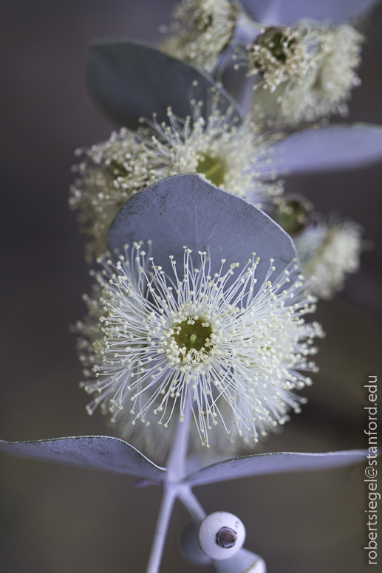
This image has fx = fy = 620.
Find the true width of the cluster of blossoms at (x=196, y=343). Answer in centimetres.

3.0 centimeters.

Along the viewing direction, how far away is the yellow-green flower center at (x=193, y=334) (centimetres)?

7.8 centimeters.

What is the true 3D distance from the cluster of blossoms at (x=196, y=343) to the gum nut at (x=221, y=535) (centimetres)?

2.4 centimeters.

